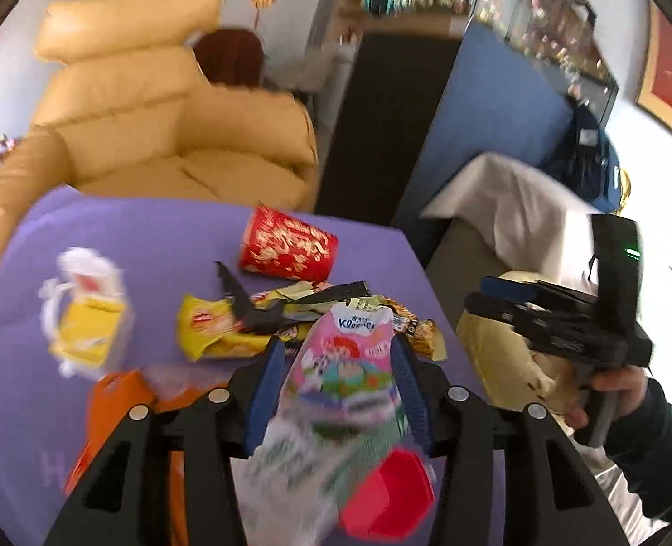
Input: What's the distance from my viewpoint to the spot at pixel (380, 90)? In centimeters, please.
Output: The camera is 59.8 centimeters from the spot at pixel (380, 90).
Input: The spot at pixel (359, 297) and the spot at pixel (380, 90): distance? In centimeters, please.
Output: That's roughly 61.4 centimeters.
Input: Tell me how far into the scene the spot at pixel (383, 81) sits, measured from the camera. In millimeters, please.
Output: Roughly 580 millimeters.
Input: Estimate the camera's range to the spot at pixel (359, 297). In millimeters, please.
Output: About 239 millimeters.
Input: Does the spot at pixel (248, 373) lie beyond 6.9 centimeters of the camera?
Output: Yes
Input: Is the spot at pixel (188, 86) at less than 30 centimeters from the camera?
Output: No
